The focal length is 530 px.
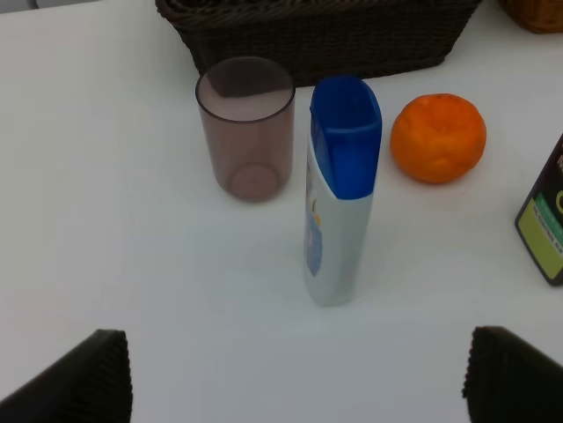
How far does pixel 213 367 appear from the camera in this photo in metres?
0.359

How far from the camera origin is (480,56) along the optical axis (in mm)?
545

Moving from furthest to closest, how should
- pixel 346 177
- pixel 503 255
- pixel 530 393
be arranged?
1. pixel 503 255
2. pixel 346 177
3. pixel 530 393

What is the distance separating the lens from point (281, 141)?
1.272 feet

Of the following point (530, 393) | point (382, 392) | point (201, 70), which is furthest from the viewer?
point (201, 70)

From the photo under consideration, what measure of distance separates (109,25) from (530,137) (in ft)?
1.424

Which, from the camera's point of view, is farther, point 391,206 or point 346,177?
point 391,206

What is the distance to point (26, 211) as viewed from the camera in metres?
0.434

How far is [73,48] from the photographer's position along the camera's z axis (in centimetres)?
55.2

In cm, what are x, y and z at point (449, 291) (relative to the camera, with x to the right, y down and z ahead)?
(12.2, 6.0, 39.2)

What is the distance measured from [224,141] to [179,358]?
0.151m

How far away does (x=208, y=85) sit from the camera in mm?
380

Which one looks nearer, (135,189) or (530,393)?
(530,393)

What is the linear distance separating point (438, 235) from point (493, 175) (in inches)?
3.24

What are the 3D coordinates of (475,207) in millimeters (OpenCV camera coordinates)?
(157, -1, 435)

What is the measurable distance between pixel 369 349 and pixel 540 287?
0.137 metres

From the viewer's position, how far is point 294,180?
45.3 centimetres

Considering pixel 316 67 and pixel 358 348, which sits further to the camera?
pixel 316 67

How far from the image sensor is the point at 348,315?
15.00 inches

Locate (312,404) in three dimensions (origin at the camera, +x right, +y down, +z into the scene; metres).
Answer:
(0.020, 0.125, 0.345)

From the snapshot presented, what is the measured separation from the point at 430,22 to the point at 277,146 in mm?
203

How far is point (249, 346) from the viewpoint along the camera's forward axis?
1.206 feet

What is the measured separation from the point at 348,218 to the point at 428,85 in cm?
28.5
